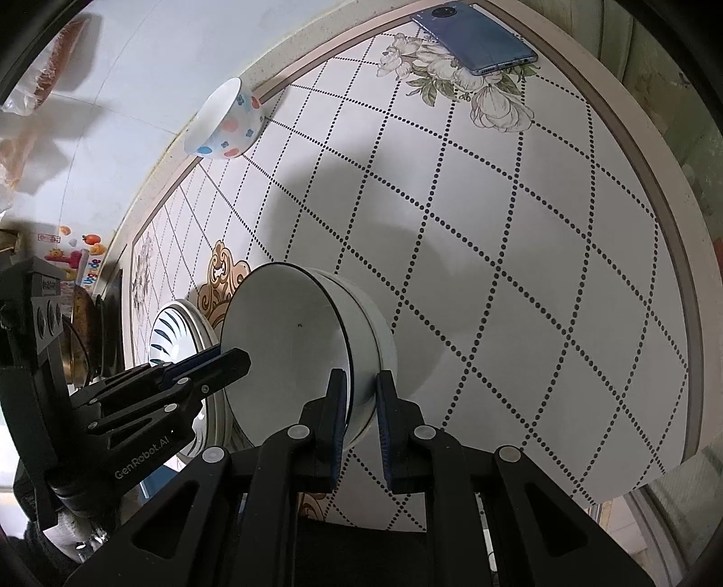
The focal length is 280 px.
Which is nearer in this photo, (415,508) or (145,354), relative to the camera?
(415,508)

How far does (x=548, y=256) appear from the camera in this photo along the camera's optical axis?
0.476 feet

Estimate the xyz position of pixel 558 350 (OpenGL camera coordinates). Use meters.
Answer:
(0.122, -0.027, -0.139)

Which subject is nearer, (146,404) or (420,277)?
(146,404)

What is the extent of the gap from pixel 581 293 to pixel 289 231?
0.24 m

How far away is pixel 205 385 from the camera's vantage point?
13.2 cm

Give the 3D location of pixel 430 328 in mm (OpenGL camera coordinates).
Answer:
(46, -14, -181)

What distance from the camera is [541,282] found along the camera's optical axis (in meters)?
0.15

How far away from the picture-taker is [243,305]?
0.516 feet

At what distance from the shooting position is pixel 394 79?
20.1cm

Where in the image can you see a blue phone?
[479,35]

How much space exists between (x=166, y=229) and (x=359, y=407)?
484mm

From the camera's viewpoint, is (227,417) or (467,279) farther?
(227,417)

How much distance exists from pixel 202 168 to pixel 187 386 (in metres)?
0.39

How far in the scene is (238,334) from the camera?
0.17m

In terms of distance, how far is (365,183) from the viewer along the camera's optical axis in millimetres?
210

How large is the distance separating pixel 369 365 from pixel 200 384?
91mm

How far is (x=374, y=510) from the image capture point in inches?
7.45
